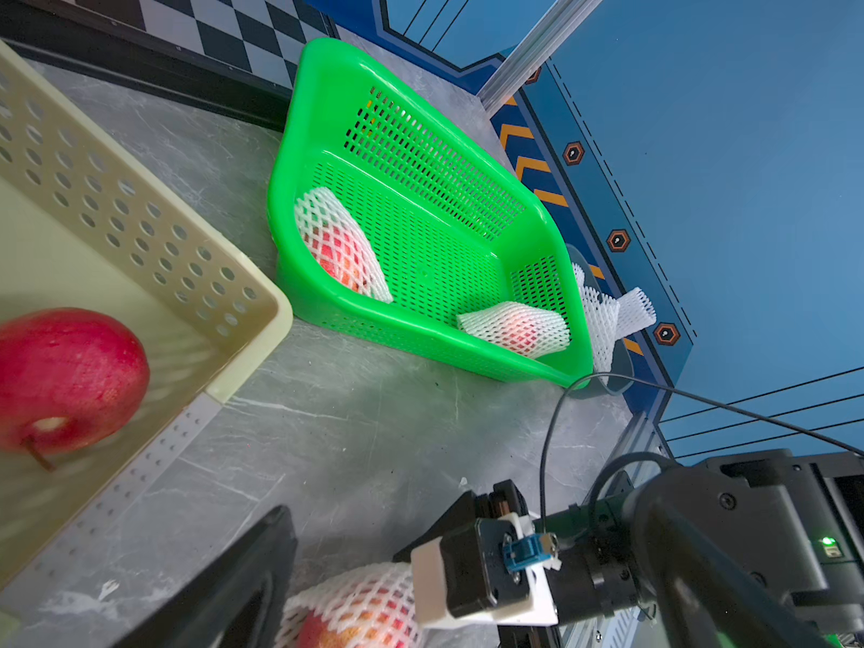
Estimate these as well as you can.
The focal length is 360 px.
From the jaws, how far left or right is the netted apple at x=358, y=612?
6.0 cm to the left.
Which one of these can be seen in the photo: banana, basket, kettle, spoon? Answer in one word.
Basket
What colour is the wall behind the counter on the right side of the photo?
Blue
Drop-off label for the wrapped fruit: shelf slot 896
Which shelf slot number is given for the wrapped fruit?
The wrapped fruit should go to shelf slot 896.
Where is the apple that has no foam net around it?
In the cream-coloured bin
